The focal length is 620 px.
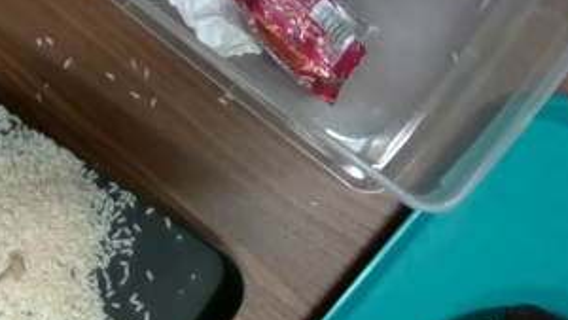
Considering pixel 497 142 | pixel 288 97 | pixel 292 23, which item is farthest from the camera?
pixel 288 97

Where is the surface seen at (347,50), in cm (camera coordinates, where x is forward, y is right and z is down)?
(38.4, 3.8, -6.8)

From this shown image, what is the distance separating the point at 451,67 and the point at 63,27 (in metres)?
0.252

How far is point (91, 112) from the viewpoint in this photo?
1.261 feet

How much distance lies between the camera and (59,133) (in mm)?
383

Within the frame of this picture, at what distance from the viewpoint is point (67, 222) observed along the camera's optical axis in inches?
15.08

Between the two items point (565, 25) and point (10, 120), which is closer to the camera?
point (565, 25)

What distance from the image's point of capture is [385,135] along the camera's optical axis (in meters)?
0.409

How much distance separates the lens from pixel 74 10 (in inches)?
14.88

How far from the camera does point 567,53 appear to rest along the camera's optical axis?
0.311m

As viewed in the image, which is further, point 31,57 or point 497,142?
point 31,57

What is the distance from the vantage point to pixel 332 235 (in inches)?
16.17

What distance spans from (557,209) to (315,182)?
0.160m

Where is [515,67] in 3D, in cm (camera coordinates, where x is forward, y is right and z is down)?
(35.8, 12.8, -5.3)

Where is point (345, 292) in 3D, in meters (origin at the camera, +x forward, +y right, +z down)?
(0.411, 0.038, 0.084)

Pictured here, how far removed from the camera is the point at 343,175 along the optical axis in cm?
40.9

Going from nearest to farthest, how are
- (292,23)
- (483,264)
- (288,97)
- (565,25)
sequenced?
(565,25), (292,23), (288,97), (483,264)

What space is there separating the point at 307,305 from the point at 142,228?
0.118m

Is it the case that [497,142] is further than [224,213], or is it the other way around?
[224,213]

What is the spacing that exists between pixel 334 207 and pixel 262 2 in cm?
14.0

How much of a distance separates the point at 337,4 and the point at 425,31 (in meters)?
0.066

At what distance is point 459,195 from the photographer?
0.304m

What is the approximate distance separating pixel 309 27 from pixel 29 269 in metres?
0.233
